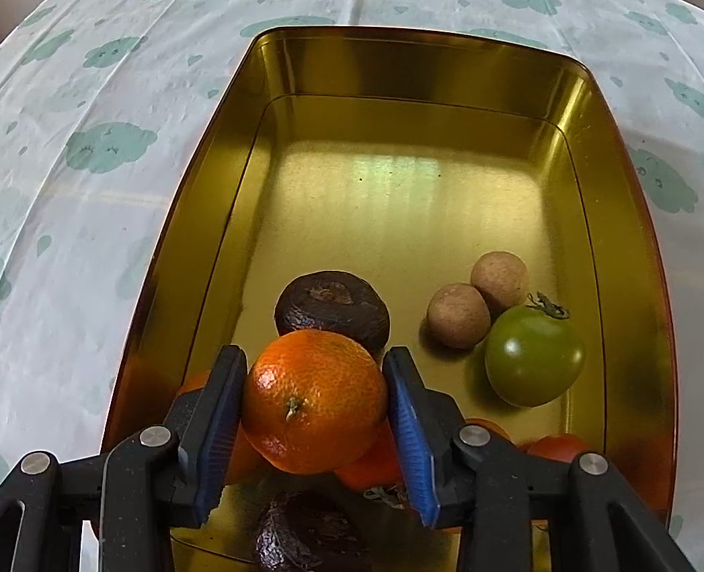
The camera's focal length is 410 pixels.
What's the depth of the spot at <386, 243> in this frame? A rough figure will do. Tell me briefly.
Measured from the camera, the spot at <386, 243> is 18 centimetres away.
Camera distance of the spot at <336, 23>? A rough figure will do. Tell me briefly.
The spot at <336, 23> has a depth from the camera of 26 centimetres.
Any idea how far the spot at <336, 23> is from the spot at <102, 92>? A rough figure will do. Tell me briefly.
The distance from the spot at <336, 23> to the spot at <102, 92> is 18 centimetres.
